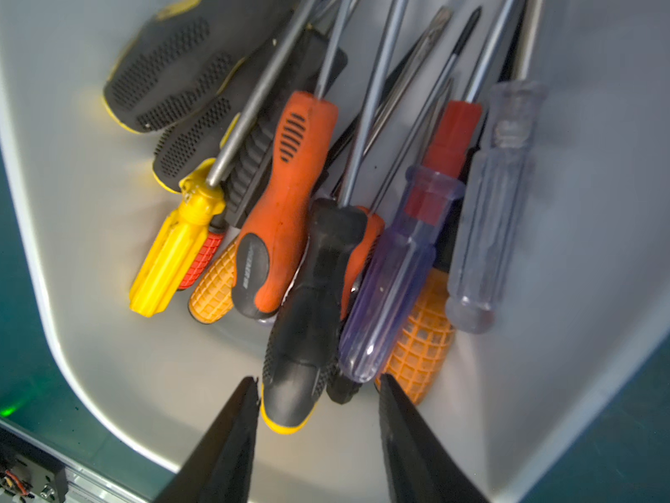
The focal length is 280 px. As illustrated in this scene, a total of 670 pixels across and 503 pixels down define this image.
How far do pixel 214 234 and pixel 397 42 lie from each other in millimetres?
102

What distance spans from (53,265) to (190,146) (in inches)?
2.47

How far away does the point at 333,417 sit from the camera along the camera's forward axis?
149 mm

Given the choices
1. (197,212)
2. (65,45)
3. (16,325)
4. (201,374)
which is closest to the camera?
(65,45)

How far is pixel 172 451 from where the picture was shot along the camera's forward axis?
119 mm

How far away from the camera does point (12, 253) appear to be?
18.0cm

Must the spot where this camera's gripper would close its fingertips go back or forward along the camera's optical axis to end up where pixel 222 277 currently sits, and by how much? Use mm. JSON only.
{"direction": "forward", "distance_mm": 31}

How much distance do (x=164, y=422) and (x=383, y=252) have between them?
12.3 centimetres

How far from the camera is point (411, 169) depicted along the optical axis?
0.362 feet

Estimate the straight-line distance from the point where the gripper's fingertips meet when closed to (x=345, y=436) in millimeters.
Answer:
64

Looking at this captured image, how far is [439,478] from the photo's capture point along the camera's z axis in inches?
2.53

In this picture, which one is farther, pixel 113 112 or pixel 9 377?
pixel 9 377

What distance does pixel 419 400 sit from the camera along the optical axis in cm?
13.8

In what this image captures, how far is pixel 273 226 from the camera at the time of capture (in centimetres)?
10.2

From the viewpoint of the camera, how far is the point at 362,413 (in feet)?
0.500

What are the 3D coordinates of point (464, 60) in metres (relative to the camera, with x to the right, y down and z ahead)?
(0.044, -0.062, 0.101)

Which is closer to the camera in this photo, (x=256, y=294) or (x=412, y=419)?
(x=412, y=419)

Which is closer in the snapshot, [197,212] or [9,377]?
[197,212]

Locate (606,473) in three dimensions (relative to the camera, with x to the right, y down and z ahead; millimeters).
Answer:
(135, 104, 158)

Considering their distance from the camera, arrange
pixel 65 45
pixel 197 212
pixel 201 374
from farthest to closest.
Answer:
pixel 201 374
pixel 197 212
pixel 65 45

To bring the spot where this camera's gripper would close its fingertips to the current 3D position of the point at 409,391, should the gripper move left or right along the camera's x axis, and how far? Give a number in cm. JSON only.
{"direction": "right", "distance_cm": 3.7}

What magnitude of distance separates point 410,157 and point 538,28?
50 mm

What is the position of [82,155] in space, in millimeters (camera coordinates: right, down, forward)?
(-87, -31, 88)

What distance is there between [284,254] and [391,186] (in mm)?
53

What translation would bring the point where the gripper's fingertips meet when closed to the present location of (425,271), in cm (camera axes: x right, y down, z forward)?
(3.9, -4.2, 2.1)

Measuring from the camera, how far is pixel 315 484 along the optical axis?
0.441 feet

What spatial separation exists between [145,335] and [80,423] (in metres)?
0.211
